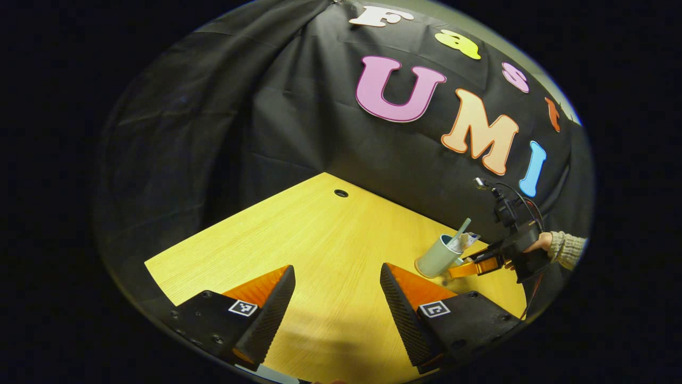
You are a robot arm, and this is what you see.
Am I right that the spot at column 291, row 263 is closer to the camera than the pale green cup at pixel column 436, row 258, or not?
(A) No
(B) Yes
B
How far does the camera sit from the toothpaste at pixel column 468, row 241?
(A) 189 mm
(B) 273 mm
B
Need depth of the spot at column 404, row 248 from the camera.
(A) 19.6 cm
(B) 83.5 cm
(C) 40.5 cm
C
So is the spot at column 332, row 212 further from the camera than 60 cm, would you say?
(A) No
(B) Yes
A
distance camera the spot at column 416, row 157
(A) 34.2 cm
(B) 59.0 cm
B
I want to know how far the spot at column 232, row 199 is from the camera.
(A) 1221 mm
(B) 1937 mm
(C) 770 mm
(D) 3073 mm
C
